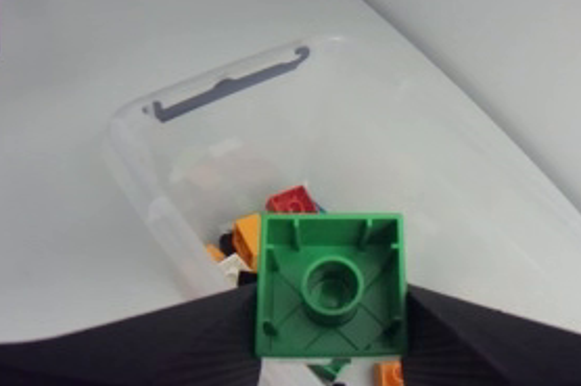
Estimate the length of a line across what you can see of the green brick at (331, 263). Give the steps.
Real span ≈ 3.1 cm
Opposite edges: (331, 213), (331, 355)
Span in the image = 355 - 213 = 142 px
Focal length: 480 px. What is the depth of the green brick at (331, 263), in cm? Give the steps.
Distance from the camera = focal length · real span / span in the image = 480 · 3.1 / 142 = 10.5 cm
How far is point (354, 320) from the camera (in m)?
0.10
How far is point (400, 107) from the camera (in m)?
0.32
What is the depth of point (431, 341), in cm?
8.0
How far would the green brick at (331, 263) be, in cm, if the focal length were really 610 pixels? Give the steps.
Distance from the camera = focal length · real span / span in the image = 610 · 3.1 / 142 = 13.3 cm
